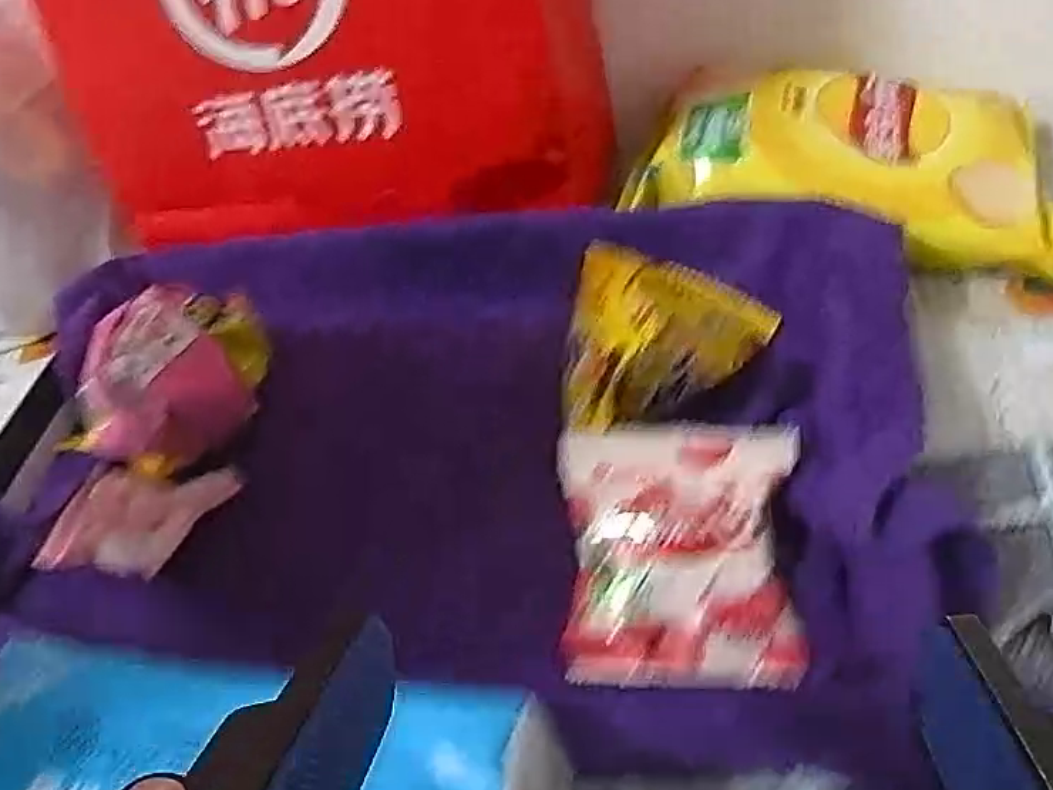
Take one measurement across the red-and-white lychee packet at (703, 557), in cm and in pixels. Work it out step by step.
Actual span ≈ 5.3 cm
Edge pixels: (578, 559), (776, 556)
Span in pixels = √((776 − 578)² + (559 − 556)²) = 198 px
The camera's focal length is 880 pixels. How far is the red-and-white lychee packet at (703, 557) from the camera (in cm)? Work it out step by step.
Distance = focal length × actual span ÷ span in pixels = 880 × 5.3 ÷ 198 = 23.6 cm
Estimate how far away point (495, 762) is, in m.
0.16
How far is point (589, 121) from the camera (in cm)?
35.8
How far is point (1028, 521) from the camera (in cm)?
24.5
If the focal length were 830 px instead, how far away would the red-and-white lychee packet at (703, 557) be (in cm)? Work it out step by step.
Distance = focal length × actual span ÷ span in pixels = 830 × 5.3 ÷ 198 = 22.2 cm
